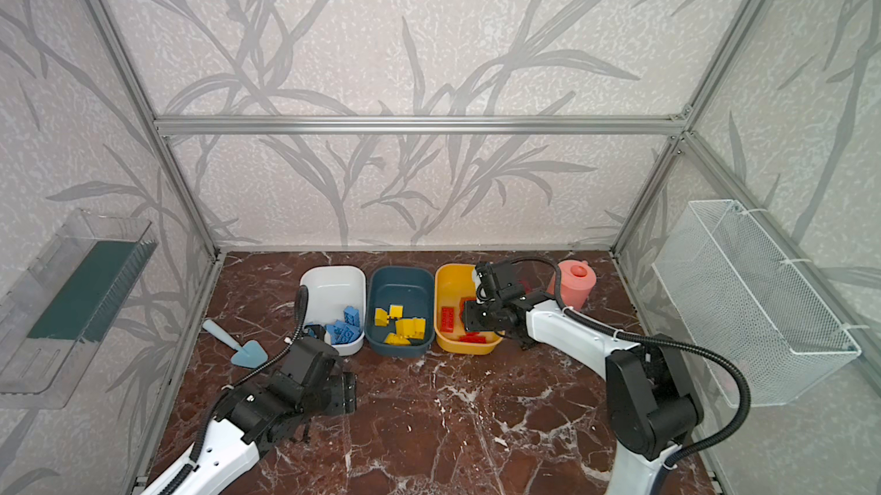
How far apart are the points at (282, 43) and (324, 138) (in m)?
0.215
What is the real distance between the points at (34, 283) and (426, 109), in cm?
80.2
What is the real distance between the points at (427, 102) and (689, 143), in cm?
59.3
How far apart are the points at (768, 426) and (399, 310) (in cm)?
76.0
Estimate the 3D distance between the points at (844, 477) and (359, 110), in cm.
107.3
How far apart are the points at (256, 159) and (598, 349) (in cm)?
87.7
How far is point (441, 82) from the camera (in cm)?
91.5
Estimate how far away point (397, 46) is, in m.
0.858
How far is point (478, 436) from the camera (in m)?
0.891
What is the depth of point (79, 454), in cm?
76.6
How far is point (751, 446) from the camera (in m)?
0.815
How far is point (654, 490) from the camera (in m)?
0.586
